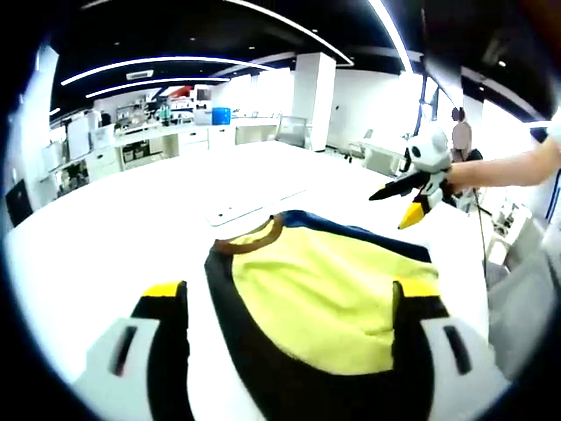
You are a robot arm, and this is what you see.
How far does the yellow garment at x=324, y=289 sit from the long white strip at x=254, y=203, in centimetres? around 27 cm
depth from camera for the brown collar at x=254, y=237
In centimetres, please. around 32 cm
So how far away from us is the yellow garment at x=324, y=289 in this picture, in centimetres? around 22 cm
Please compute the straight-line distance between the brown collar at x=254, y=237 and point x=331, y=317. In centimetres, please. around 19 cm
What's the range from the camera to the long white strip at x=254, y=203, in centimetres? around 43 cm
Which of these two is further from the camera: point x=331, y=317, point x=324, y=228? point x=324, y=228
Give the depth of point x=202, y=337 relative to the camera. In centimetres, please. around 15 cm
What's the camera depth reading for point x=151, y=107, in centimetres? around 392 cm
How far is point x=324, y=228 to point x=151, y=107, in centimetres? around 636 cm
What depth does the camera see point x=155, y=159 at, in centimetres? around 320 cm
